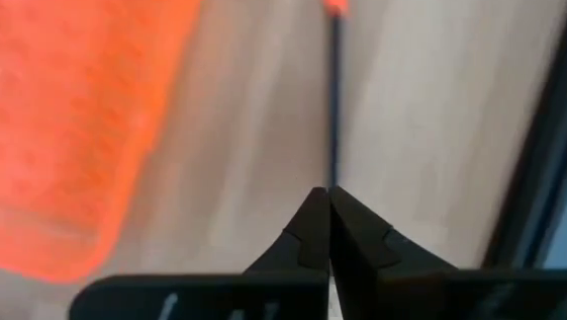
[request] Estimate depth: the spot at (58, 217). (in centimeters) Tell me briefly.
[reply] Somewhere near 17.5 cm.
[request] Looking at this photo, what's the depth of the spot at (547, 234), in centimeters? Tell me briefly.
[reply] Maybe 17.3 cm.
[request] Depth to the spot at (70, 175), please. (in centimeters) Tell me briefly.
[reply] Estimated at 17.1 cm.
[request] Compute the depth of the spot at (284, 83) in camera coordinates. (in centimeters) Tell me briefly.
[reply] Estimated at 17.2 cm.
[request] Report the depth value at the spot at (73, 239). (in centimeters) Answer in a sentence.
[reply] The depth is 17.8 cm.
